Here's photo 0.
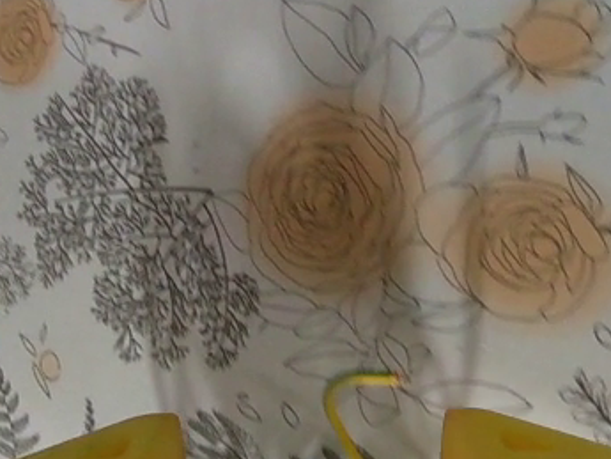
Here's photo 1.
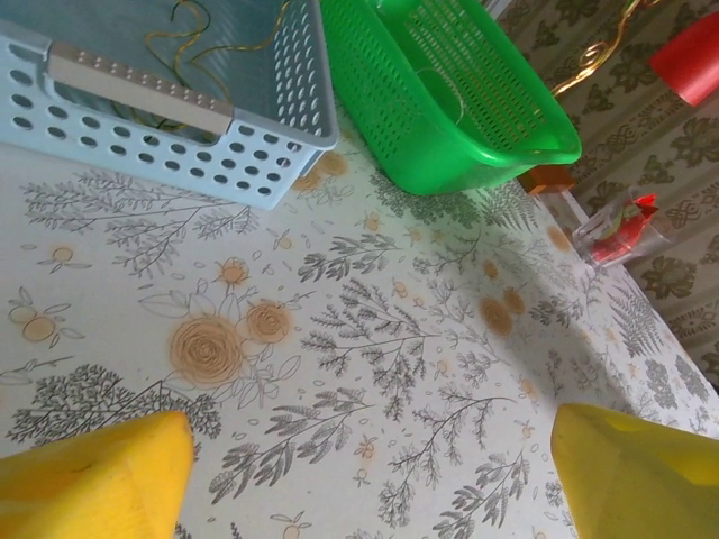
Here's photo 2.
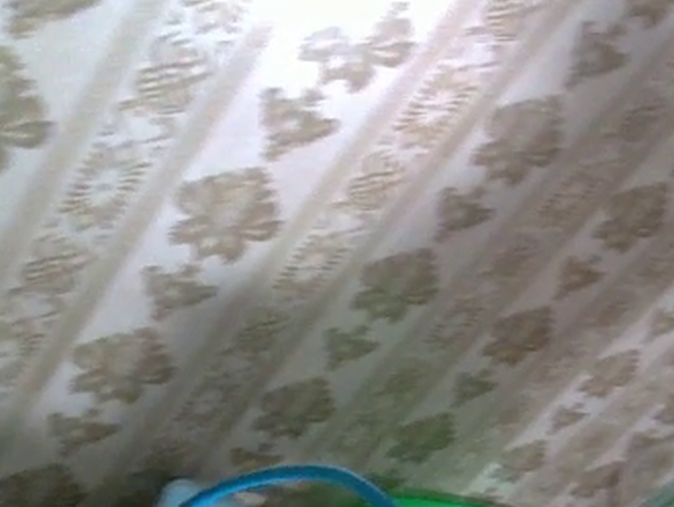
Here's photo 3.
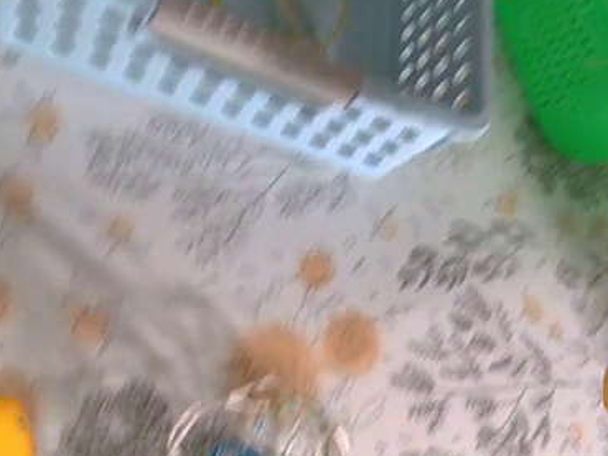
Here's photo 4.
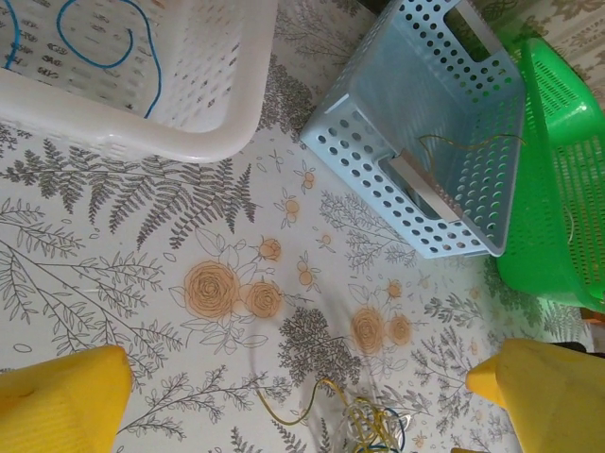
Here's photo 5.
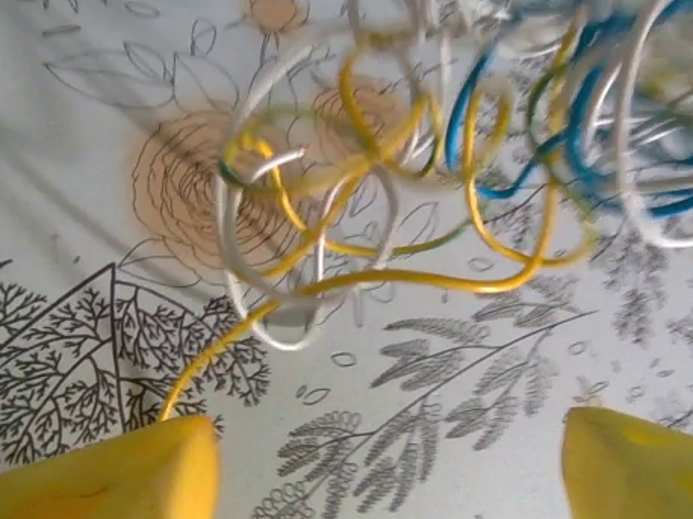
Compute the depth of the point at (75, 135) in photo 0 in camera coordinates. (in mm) 179 millimetres
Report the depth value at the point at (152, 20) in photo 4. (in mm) 276 millimetres
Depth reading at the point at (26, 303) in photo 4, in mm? 195 millimetres
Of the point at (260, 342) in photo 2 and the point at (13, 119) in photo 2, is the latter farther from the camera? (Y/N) N
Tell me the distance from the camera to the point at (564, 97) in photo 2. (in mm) 516 millimetres
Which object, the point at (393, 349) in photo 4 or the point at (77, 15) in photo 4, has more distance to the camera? the point at (393, 349) in photo 4
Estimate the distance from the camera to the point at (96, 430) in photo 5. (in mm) 110 millimetres
